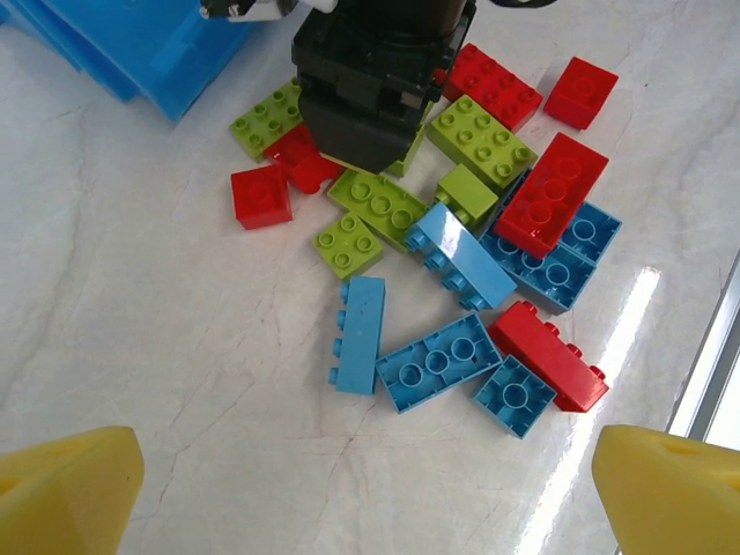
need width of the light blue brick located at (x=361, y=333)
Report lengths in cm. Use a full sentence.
The breadth of the light blue brick located at (x=361, y=333) is about 2.1 cm.

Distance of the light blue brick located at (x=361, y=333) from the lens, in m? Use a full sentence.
The estimated depth of the light blue brick located at (x=361, y=333) from the camera is 0.245 m.

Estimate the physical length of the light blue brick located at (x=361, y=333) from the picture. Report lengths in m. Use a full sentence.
Lengthwise, the light blue brick located at (x=361, y=333) comes in at around 0.063 m.

